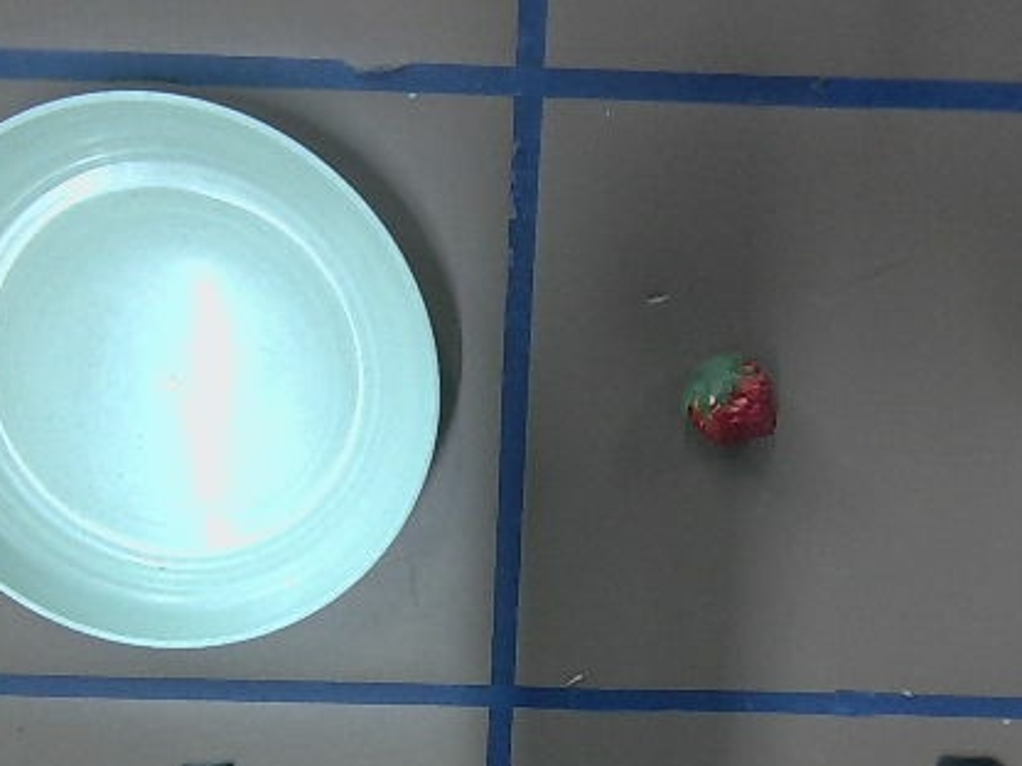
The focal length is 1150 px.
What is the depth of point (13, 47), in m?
0.39
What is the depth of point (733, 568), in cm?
45.6
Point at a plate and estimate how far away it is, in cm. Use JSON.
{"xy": [156, 359], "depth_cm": 42.2}
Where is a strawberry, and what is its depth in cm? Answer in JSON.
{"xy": [730, 398], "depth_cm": 41.0}
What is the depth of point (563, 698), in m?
0.47
